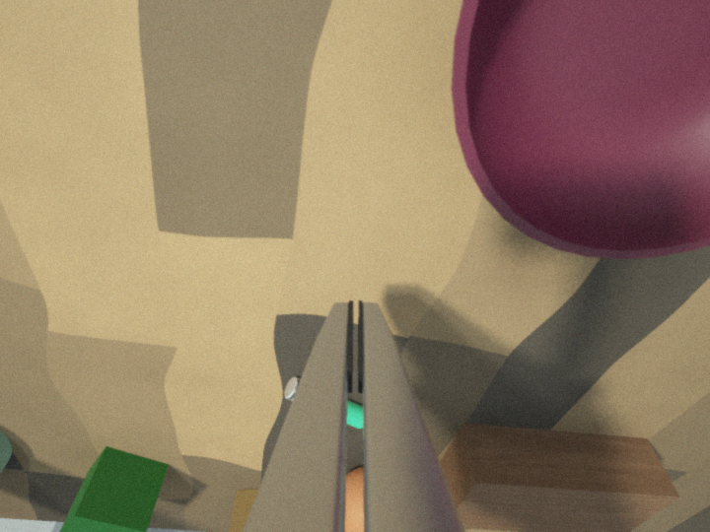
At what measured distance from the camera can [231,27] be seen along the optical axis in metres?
0.114

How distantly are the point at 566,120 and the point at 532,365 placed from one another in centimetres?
12.0

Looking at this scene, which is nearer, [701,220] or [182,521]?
[701,220]

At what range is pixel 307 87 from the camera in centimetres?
12.3

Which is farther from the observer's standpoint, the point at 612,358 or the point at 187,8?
the point at 612,358

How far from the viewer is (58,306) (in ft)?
0.582

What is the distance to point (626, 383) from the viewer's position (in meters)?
0.214

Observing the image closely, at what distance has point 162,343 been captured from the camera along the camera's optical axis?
19.2 cm

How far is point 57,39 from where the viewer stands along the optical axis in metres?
0.115

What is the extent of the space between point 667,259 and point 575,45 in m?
0.096

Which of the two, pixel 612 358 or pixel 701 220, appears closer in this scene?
pixel 701 220

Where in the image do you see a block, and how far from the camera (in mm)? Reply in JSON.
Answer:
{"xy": [553, 480], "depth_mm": 218}

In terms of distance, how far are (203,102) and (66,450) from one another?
23.3cm

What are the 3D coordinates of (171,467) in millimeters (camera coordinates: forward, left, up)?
(264, 112, -123)

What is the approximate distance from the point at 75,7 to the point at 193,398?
0.563 ft

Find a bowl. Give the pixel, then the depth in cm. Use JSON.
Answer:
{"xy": [589, 120], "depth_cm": 12.6}

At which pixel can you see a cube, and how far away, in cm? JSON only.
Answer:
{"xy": [116, 494], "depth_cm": 23.6}

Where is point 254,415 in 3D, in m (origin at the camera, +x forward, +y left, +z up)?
(0.229, 0.053, -0.079)

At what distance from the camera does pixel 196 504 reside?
29.8 cm

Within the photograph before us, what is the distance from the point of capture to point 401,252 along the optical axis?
0.161 metres
